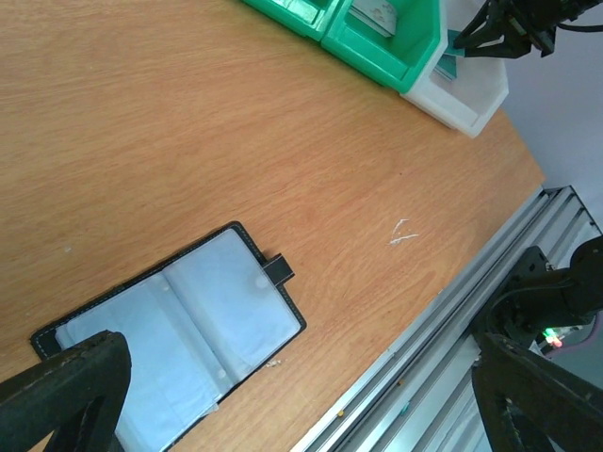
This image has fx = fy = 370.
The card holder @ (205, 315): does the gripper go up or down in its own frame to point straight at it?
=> down
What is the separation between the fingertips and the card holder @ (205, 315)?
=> 17.7 centimeters
